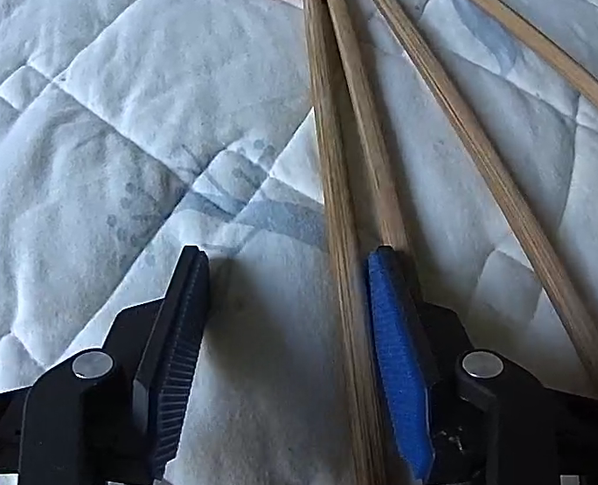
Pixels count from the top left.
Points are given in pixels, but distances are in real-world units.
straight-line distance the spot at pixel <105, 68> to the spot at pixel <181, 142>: 4.3 centimetres
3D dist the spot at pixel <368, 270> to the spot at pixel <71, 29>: 13.5 centimetres
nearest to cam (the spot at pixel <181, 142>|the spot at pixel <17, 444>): the spot at pixel <17, 444>
